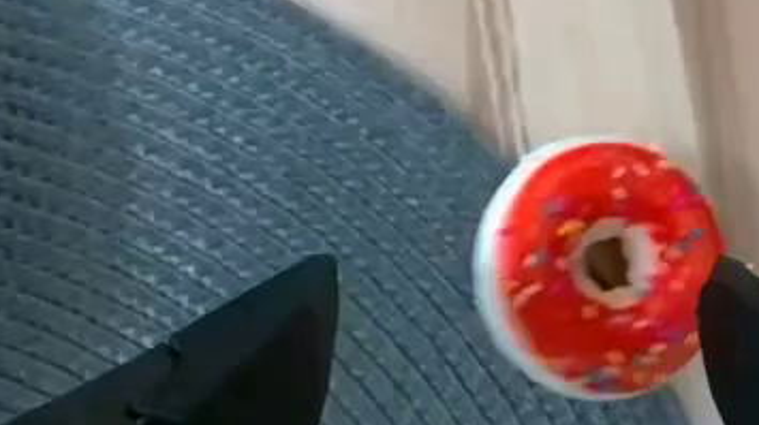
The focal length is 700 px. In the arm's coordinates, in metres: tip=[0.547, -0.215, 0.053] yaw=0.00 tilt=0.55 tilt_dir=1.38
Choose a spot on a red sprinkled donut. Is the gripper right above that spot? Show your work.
Red sprinkled donut: at (601, 265)
Going straight down, the gripper lands at: (531, 296)
Offset right in the picture ≈ 0.011 m
Offset up in the picture ≈ 0.005 m
Picture right, in the arm's axes = (cos(yaw), sin(yaw)) = (cos(0.00), sin(0.00)) = (1.000, 0.000)
Picture up, in the arm's axes = (-sin(yaw), cos(yaw)) = (0.000, 1.000)
Move = offset right · picture right + offset up · picture up = 0.011 · (1.000, 0.000) + 0.005 · (0.000, 1.000) = (0.011, 0.005) m
New position = tip + move = (0.547, -0.215) + (0.011, 0.005) = (0.558, -0.210) m
Length of the move = √(0.011² + 0.005²) = 0.012 m
Lined up (within 0.02 m)? 0.012 < 0.02, so yes
